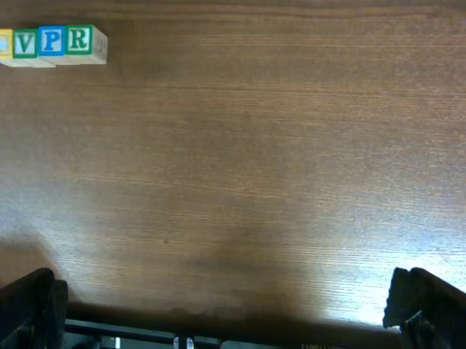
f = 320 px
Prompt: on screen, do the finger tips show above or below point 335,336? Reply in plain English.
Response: In the image, the finger tips are above point 335,336.

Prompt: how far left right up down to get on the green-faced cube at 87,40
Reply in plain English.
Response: The lateral and vertical move bringing the gripper in line with the green-faced cube at 87,40 is 12.7 centimetres left and 6.2 centimetres up.

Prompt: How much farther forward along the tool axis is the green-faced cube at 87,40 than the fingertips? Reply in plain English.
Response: Only counting the approach direction, the green-faced cube at 87,40 is forward of the fingertip plane by 27.3 centimetres.

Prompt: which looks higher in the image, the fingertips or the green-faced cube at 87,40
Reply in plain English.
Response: In the image, the green-faced cube at 87,40 appears higher than the fingertips.

